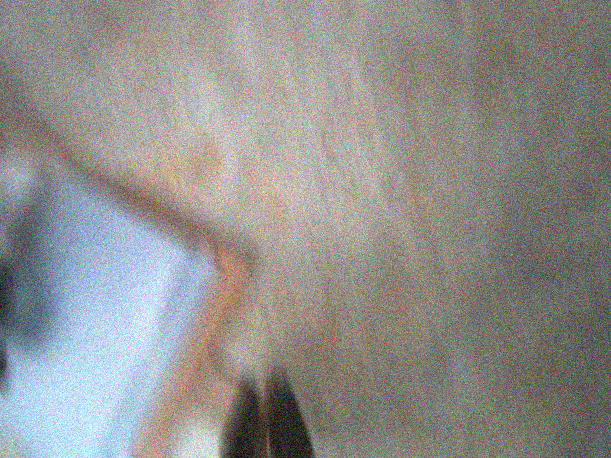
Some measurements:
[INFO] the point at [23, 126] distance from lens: 9.4cm
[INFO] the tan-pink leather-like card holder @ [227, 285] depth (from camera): 9.7cm
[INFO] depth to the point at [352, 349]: 10.3cm
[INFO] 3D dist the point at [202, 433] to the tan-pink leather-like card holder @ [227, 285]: 5.9cm
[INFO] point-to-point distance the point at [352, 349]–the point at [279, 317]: 3.0cm
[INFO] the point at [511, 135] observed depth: 10.7cm
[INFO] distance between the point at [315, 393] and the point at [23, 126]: 15.4cm
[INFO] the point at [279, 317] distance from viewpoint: 10.1cm
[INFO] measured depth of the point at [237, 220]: 10.0cm
